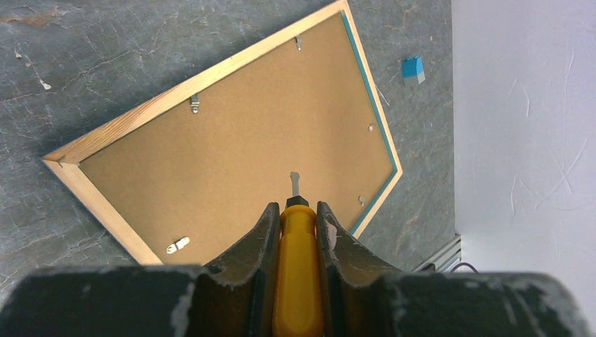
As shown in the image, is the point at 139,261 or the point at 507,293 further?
the point at 139,261

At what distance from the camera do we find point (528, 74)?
73.7 cm

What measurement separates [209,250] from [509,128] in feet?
2.643

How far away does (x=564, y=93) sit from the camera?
697mm

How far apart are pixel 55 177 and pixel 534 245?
3.236 feet

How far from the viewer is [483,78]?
805mm

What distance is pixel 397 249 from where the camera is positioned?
0.642 m

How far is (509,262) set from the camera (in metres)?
0.831

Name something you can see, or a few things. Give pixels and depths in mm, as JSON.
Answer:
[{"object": "yellow-handled screwdriver", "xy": [296, 280], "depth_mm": 96}]

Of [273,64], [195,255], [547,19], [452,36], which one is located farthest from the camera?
[452,36]

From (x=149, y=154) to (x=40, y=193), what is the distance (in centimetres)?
8.7

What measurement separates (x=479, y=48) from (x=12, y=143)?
0.947 m

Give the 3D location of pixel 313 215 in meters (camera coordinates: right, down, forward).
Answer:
(0.005, 0.020, 0.136)

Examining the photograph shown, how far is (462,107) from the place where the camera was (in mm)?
853

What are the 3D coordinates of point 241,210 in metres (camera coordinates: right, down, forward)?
(-0.072, 0.048, 0.358)

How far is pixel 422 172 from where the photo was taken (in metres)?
0.712

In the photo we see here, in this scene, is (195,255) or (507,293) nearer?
(507,293)

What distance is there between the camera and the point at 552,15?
0.694 m
